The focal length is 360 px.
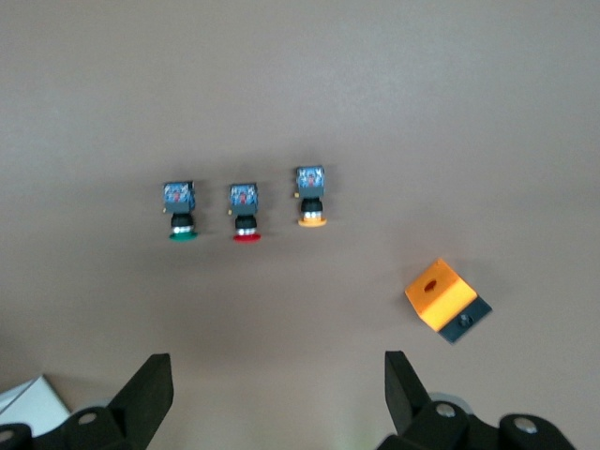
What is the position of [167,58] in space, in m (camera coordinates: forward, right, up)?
(0.452, -0.169, 0.211)

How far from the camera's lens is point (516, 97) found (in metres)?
0.462

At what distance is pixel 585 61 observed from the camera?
44.9 centimetres

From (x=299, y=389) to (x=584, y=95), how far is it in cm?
58.6

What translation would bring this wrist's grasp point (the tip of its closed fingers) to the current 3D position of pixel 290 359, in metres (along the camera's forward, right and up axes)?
(0.414, -0.008, -0.153)

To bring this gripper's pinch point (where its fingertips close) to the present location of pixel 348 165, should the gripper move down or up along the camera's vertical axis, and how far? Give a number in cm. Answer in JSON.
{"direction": "up", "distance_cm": 14.2}

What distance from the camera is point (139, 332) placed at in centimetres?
56.5

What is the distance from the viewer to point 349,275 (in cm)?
53.5

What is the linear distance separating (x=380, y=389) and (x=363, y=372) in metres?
0.045

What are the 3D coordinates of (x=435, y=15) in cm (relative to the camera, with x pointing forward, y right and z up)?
(43.6, 16.2, 25.6)

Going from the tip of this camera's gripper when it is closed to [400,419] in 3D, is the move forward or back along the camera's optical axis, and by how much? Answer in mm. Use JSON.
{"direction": "back", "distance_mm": 34}

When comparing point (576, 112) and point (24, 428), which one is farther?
point (576, 112)

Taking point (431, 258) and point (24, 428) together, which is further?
point (431, 258)

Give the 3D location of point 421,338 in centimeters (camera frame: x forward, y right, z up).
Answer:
(56.5, 18.7, -17.6)

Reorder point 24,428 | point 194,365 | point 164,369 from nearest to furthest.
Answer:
point 24,428 < point 164,369 < point 194,365

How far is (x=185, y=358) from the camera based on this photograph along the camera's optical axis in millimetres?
578

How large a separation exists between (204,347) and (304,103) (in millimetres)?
397

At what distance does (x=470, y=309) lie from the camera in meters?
0.463

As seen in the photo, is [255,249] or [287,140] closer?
[287,140]

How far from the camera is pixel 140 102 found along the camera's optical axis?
46.8cm

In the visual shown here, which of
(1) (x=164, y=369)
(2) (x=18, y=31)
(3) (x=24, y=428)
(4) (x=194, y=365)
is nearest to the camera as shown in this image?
(3) (x=24, y=428)

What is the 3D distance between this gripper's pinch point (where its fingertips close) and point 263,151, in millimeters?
361

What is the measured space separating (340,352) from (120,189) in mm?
407

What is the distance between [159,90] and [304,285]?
13.03 inches

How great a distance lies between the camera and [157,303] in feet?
1.805

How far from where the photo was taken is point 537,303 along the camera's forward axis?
1.791 ft

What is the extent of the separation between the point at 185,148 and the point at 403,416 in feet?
1.449
